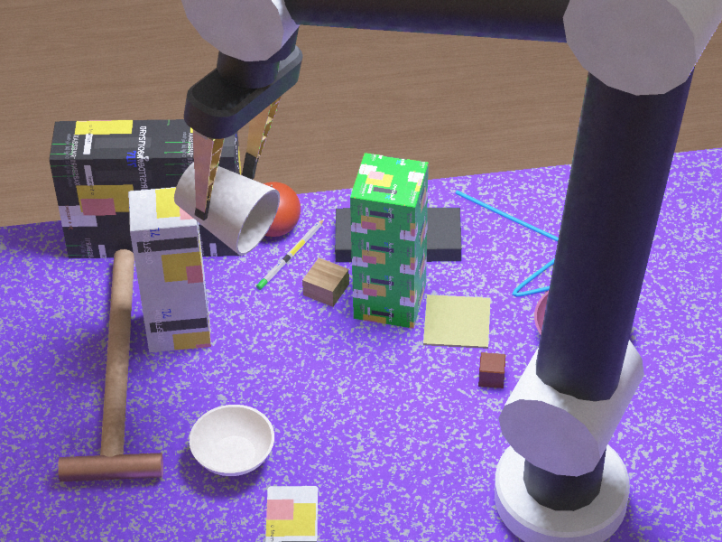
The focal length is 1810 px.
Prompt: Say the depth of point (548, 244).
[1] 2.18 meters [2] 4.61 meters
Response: [1] 2.18 meters

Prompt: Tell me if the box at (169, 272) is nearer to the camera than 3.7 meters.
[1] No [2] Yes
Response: [2] Yes

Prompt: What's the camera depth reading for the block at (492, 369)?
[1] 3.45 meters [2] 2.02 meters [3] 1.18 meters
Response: [2] 2.02 meters

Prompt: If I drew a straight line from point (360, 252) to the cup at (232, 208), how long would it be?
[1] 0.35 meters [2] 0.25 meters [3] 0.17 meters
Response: [2] 0.25 meters

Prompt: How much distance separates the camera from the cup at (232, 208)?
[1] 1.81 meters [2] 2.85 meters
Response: [1] 1.81 meters

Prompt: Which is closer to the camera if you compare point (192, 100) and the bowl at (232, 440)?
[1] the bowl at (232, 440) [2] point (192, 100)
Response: [2] point (192, 100)

